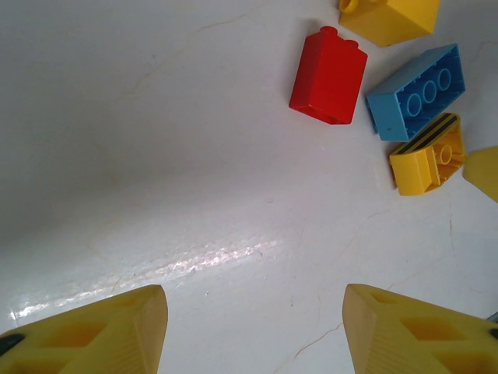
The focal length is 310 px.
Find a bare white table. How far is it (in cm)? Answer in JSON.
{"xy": [156, 156], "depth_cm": 13.1}
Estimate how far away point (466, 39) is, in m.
0.23
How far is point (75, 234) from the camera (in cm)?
12.1
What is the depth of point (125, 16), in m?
0.12
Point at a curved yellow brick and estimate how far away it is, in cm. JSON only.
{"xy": [428, 156], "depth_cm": 19.2}
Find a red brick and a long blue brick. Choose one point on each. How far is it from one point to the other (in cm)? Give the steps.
Red brick: at (328, 75), depth ~ 15.0 cm
Long blue brick: at (416, 93), depth ~ 17.8 cm
Gap in the image plane ~ 5.9 cm
Depth gap = 17.8 - 15.0 = 2.8 cm
Straight-line distance = sqrt(gap in the image plane**2 + depth gap**2) = sqrt(5.9**2 + 2.8**2) = 6.5 cm
